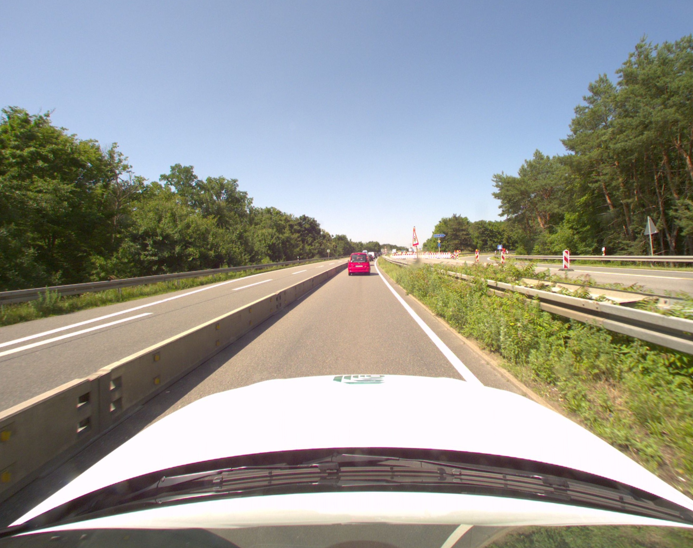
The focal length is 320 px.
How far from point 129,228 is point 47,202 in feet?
25.1

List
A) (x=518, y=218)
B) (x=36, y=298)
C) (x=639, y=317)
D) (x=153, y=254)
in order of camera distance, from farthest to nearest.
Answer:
1. (x=518, y=218)
2. (x=153, y=254)
3. (x=36, y=298)
4. (x=639, y=317)

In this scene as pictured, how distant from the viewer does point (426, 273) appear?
34.1 ft

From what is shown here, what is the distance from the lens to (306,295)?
12.1 m

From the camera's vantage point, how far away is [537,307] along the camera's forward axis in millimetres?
4630

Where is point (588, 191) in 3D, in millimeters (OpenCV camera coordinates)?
(24330, -8202, 30760)

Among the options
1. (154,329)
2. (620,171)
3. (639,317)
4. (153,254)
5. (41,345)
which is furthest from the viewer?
(620,171)

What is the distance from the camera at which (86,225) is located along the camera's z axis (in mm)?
21066

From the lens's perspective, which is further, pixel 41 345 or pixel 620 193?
pixel 620 193

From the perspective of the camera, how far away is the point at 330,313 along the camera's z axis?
8.28m

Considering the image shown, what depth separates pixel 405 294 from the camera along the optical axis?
11890mm

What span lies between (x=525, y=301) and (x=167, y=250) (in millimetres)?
21965

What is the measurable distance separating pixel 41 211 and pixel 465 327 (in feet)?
83.0

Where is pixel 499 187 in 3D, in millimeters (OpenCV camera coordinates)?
(22277, -12478, 44815)

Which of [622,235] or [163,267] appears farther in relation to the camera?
[622,235]

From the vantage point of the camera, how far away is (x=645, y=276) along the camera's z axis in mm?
13042

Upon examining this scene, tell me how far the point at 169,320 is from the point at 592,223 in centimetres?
3881

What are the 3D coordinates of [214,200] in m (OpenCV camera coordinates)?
(-20.45, -11.26, 48.84)

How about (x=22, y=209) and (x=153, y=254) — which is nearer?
(x=22, y=209)

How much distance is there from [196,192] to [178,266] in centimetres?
2830

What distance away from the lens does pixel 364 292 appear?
12691 millimetres

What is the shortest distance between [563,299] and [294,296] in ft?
26.6

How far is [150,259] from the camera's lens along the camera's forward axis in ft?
69.2
